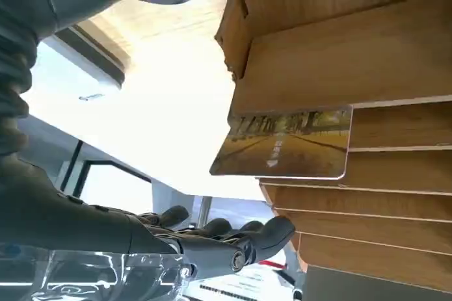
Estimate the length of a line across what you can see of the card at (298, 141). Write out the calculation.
Physical span: about 5.2 cm
Edge pixels: (225, 140), (348, 143)
Span in the image = sqrt((348 - 225)^2 + (143 - 140)^2) = 123 px
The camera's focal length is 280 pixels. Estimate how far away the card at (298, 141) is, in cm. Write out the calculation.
Distance = focal length * physical span / span in the image = 280 * 5.2 / 123 = 11.8 cm
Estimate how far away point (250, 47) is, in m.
0.15
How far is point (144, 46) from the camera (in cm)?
22.9
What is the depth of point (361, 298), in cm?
27.3
